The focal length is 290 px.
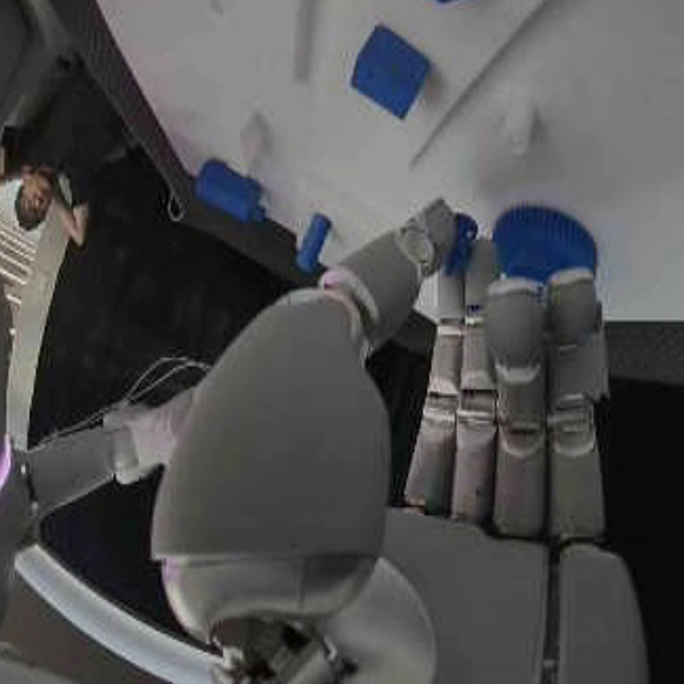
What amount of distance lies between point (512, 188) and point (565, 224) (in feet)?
0.10

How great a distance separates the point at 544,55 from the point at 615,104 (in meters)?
0.03

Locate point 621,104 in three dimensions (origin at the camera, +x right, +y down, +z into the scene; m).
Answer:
(0.083, -0.062, 0.050)

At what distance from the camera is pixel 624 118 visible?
5.2cm

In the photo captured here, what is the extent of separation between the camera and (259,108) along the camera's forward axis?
0.16m

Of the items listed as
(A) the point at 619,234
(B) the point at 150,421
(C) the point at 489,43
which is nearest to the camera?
(C) the point at 489,43

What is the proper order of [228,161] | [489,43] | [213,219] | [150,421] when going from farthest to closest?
[213,219] > [150,421] > [228,161] > [489,43]

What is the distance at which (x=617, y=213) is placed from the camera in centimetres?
8.1

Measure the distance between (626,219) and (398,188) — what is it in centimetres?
12.4

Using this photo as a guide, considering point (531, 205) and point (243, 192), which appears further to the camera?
point (243, 192)

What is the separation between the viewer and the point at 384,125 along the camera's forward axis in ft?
0.40

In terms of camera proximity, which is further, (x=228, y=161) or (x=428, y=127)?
(x=228, y=161)

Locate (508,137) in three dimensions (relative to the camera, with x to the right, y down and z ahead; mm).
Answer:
(53, -56, 77)

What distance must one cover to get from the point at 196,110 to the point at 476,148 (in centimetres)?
18.5

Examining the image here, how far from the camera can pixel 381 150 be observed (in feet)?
0.45

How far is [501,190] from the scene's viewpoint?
119mm

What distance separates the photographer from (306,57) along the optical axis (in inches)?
4.23

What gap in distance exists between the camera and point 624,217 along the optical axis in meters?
0.08

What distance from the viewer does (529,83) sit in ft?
0.22

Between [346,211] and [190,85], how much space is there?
5.22 inches

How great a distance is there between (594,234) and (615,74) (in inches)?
2.87

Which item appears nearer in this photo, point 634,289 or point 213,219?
point 634,289

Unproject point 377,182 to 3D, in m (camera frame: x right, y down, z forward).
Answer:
(0.020, -0.079, 0.167)
